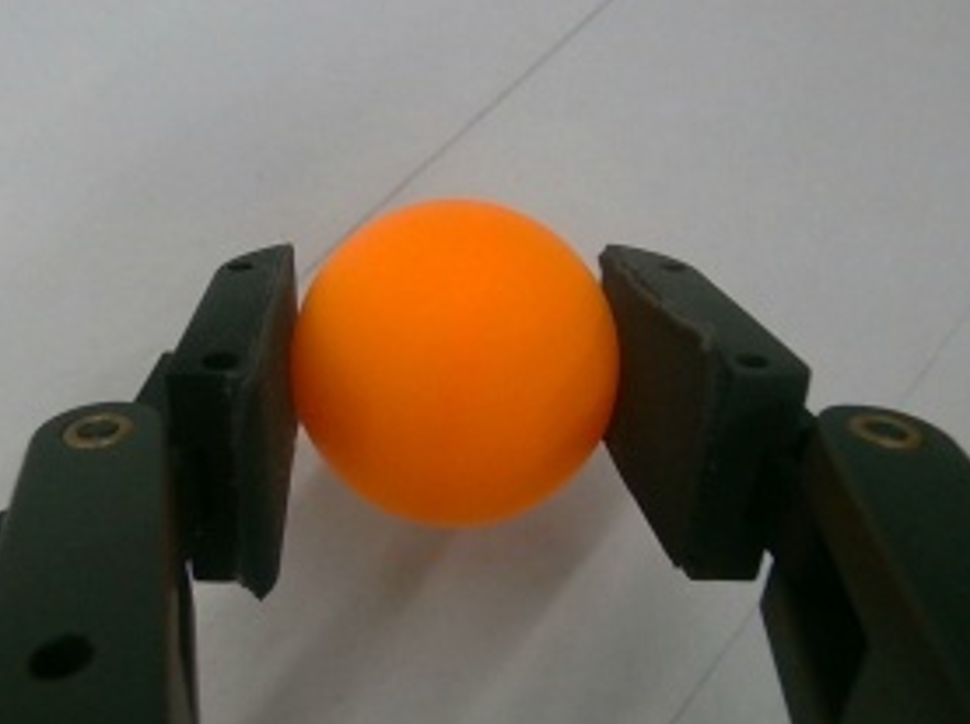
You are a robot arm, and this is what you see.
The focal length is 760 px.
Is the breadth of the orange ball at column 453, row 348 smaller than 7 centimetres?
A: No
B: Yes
B
